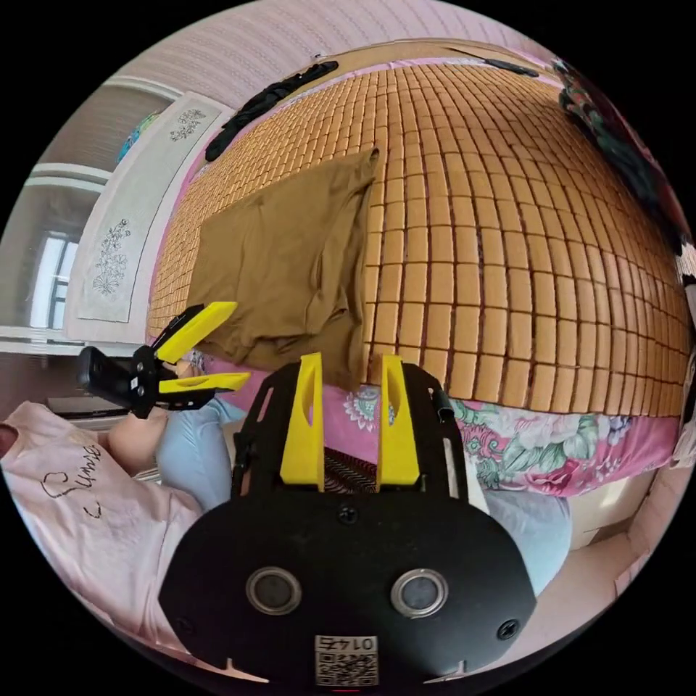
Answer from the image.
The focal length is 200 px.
range to the surface at <314, 327>: 221 mm
the surface at <206, 213> distance from viewpoint: 428 mm
the surface at <315, 325> depth from viewpoint: 220 mm
spatial distance the surface at <316, 235> to the surface at <278, 257>: 64 mm
point-to-point distance the surface at <315, 325>–the surface at <314, 327>: 2 mm
dist the surface at <206, 213> to the surface at <465, 307>: 702 mm
the surface at <316, 235> or the surface at <465, 307> nearer camera: the surface at <465, 307>
